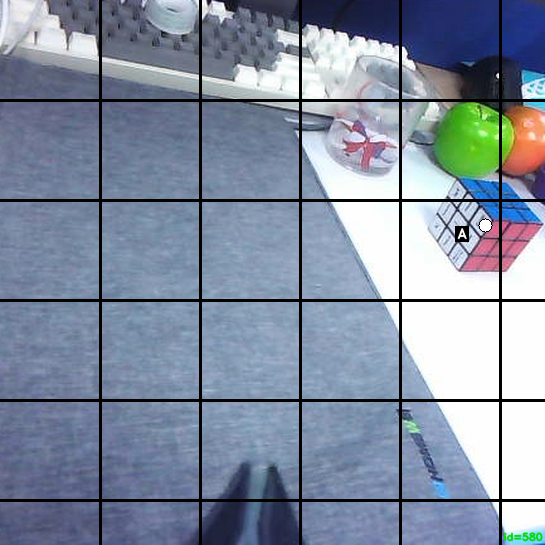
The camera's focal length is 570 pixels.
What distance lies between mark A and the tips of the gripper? About 0.392 metres
